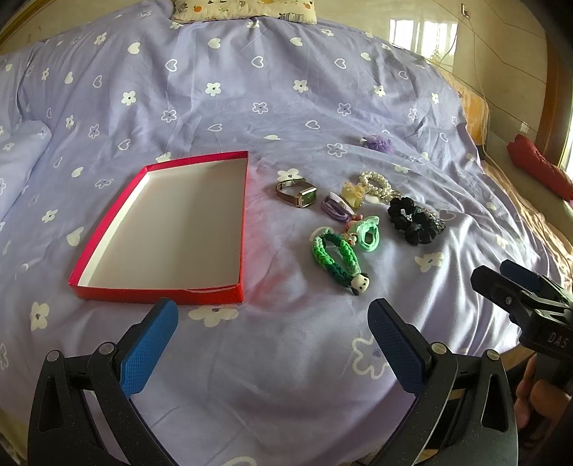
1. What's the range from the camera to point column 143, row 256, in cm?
It's roughly 23.8 cm from the lens.
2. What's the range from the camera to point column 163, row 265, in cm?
It's roughly 23.0 cm from the lens.
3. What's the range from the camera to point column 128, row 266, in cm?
It's roughly 22.6 cm from the lens.
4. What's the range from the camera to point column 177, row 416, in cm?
It's roughly 10.4 cm from the lens.
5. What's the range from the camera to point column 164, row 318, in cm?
It's roughly 8.6 cm from the lens.
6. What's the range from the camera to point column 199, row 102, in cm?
It's roughly 49.7 cm from the lens.
